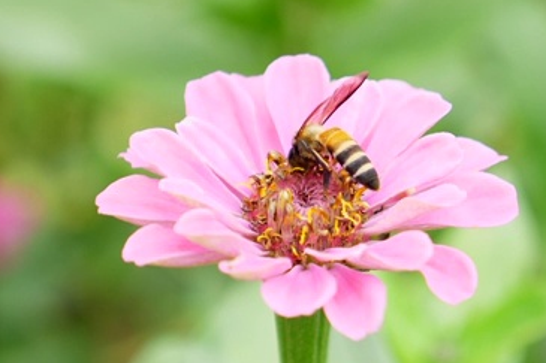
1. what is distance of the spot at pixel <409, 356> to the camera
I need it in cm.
about 36.0cm
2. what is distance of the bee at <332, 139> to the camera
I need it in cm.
about 27.3cm
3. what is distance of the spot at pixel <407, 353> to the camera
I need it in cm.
about 36.1cm
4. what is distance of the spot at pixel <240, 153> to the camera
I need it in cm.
about 27.8cm
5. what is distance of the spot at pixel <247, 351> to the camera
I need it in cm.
about 34.1cm
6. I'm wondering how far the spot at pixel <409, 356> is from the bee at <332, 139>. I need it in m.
about 0.097m
